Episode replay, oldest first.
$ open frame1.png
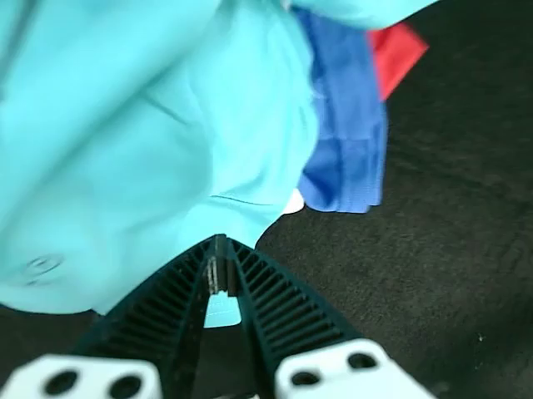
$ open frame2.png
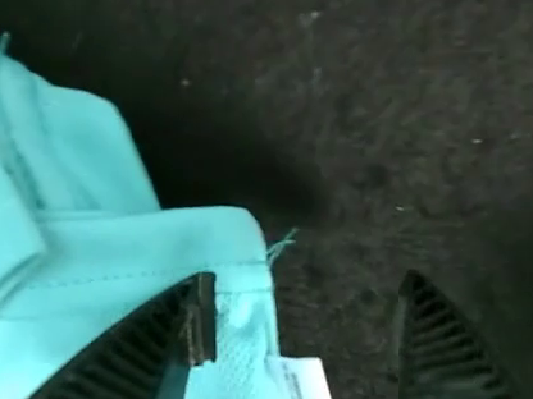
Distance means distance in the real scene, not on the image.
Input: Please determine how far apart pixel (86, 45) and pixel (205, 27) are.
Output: About 3.3 cm.
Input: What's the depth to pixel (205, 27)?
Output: About 15.4 cm.
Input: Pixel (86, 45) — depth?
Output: About 15.8 cm.
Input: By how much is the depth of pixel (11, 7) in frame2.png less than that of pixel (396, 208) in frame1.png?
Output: 7.7 cm.
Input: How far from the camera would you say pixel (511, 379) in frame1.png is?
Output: About 27.2 cm.
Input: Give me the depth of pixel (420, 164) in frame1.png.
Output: About 22.6 cm.
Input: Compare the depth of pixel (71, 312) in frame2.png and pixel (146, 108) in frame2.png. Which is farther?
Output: Pixel (146, 108) in frame2.png.
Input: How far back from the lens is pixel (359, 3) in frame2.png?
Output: About 14.9 cm.
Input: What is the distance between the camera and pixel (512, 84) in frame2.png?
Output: About 14.9 cm.
